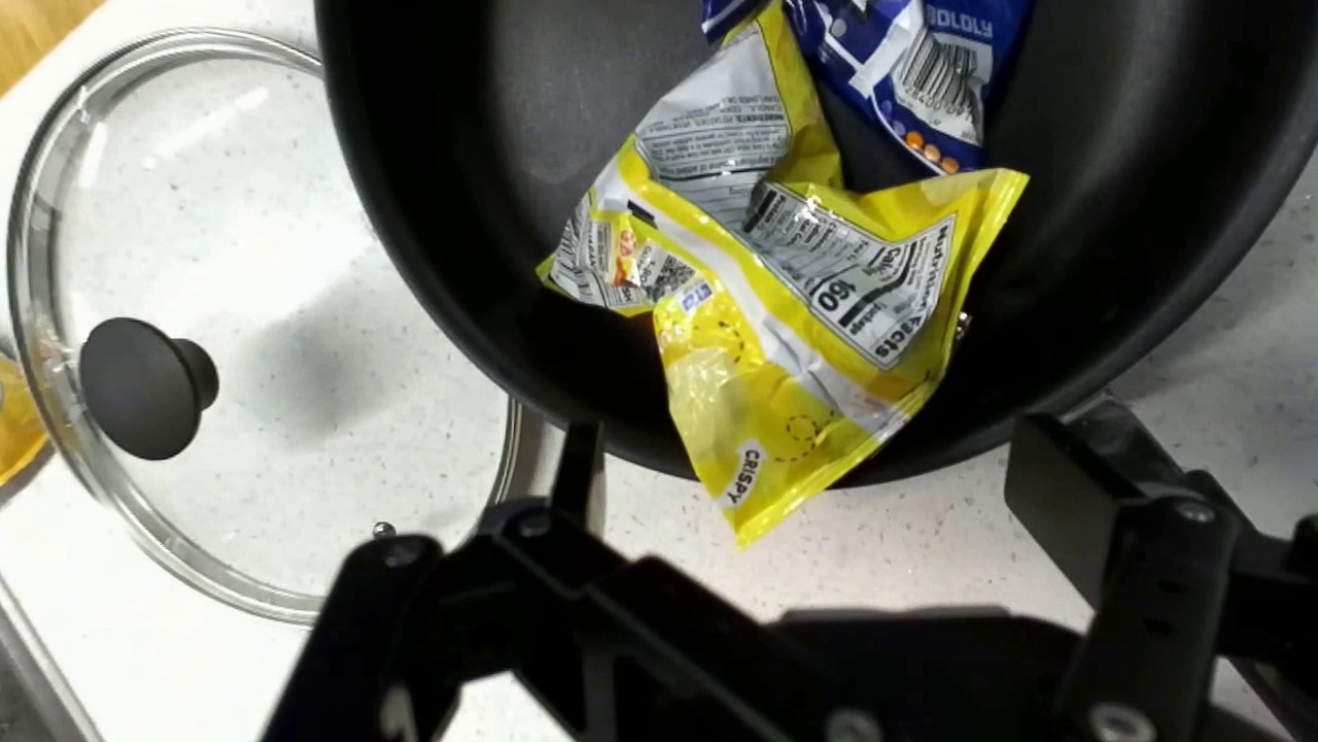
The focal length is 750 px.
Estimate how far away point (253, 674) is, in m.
0.413
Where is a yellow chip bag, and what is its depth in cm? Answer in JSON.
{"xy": [798, 276], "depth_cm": 19.5}
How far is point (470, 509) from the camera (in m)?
0.344
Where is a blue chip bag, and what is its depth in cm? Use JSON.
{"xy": [908, 55], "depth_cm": 20.9}
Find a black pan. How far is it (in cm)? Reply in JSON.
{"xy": [1155, 111], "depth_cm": 22.2}
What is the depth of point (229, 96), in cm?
32.4
